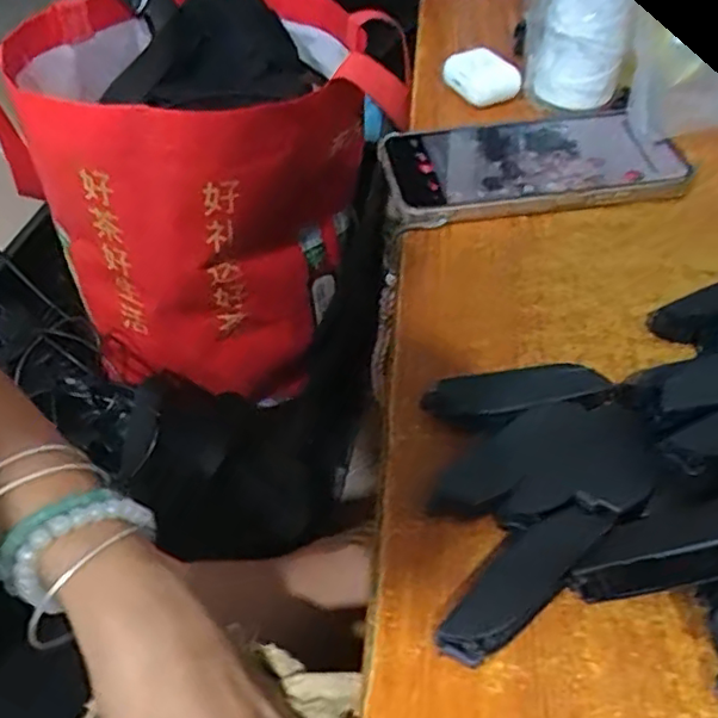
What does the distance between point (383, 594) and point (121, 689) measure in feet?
0.317

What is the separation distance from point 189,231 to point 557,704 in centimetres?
43.1

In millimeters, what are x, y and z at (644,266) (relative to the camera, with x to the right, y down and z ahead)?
(149, -48, 366)

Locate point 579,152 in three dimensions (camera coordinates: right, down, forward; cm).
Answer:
(13.1, -12.4, 41.9)

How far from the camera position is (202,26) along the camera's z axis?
619 mm

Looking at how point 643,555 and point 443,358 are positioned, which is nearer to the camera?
point 643,555

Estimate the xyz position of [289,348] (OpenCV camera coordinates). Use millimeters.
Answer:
(-63, -9, 636)

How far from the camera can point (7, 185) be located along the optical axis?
5.180ft

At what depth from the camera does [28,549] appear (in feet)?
0.826

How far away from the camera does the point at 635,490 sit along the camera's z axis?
0.801ft

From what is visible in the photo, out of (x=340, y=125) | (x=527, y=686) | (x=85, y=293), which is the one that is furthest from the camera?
(x=85, y=293)

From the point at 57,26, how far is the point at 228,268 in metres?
0.268

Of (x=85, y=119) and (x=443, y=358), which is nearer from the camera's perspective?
(x=443, y=358)

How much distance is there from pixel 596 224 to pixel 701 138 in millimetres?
105

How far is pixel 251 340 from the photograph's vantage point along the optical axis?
630mm

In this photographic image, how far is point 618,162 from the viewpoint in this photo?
0.413 meters

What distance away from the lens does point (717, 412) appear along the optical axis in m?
0.251

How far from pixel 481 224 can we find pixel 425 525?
0.609 ft

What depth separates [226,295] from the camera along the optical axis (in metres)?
0.588

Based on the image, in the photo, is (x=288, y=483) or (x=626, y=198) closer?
(x=626, y=198)

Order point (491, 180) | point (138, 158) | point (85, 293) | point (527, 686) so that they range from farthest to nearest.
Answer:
point (85, 293) > point (138, 158) > point (491, 180) > point (527, 686)

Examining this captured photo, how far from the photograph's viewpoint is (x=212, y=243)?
552 millimetres
